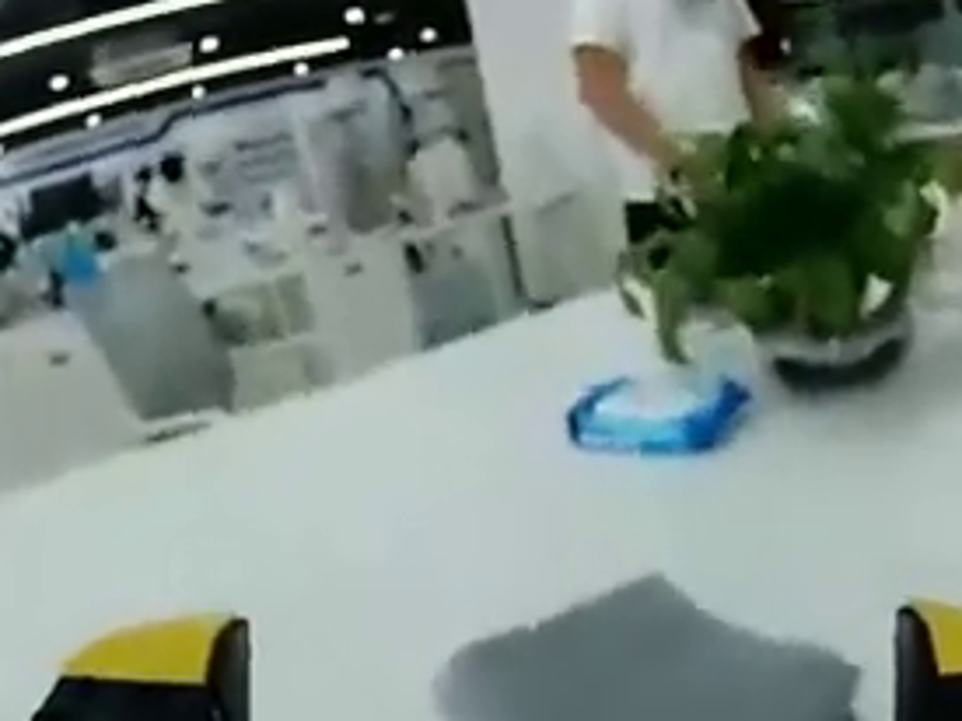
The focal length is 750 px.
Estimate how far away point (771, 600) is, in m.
0.459
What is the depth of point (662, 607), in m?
0.432
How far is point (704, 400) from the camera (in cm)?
72.5
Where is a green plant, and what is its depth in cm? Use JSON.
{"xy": [802, 208], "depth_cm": 69.4}
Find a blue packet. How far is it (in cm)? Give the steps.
Pixel: (673, 414)
Edges: (568, 413), (743, 413)
Apparent span = 743 - 568 = 175 px
Actual span ≈ 18.0 cm
Distance = focal length * actual span / apparent span = 750 * 18.0 / 175 = 77.1 cm
